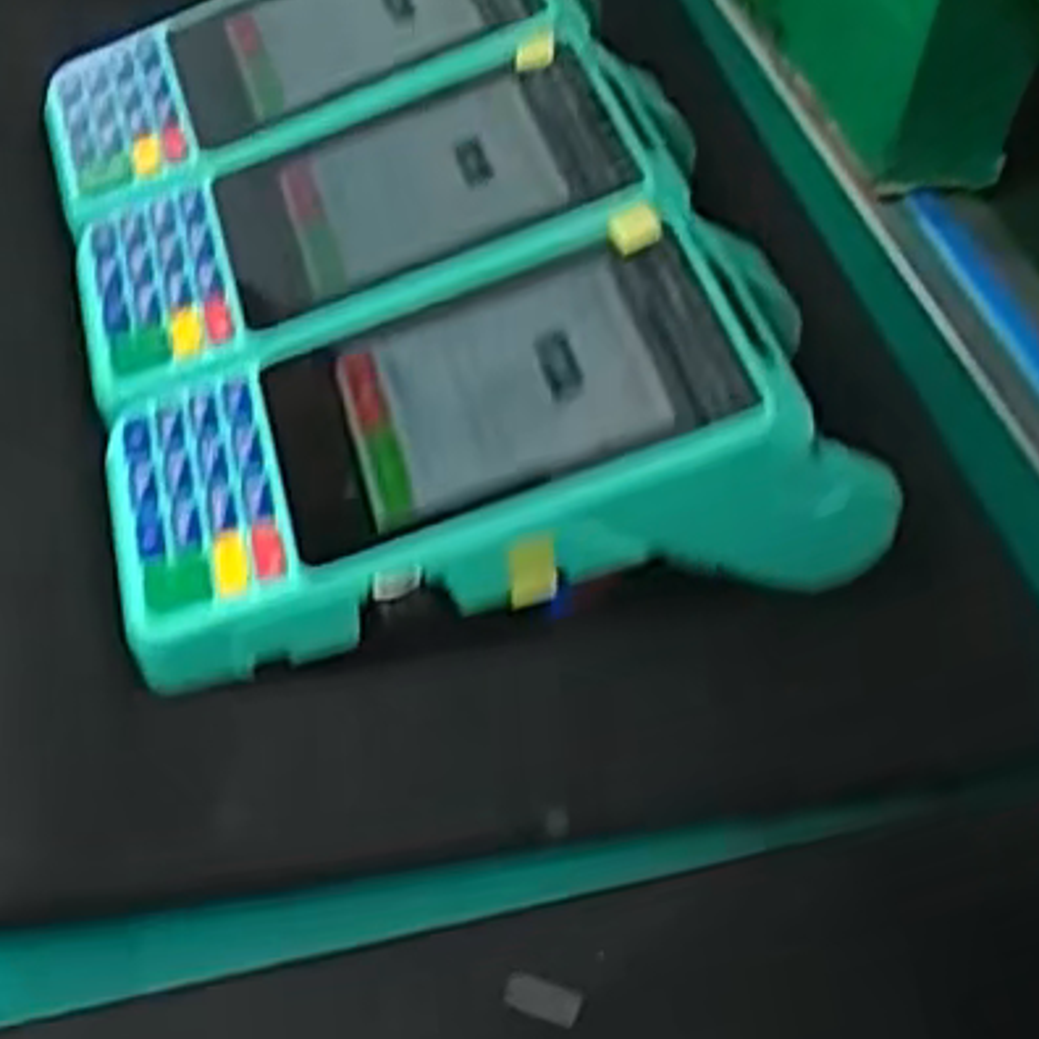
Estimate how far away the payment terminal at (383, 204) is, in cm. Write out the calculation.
Endpoints: (83, 321), (644, 110)
Physical size ≈ 15.1 cm
Size in the image = √((644 − 83)² + (321 − 110)²) = 599 px
Focal length ≈ 1470 px
Distance from the camera = focal length × physical size / size in the image = 1470 × 15.1 / 599 = 37.1 cm
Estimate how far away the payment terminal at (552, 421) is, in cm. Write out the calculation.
Endpoints: (118, 590), (891, 470)
Physical size ≈ 17.3 cm
Size in the image = √((891 − 118)² + (590 − 470)²) = 782 px
Distance from the camera = focal length × physical size / size in the image = 1470 × 17.3 / 782 = 32.5 cm
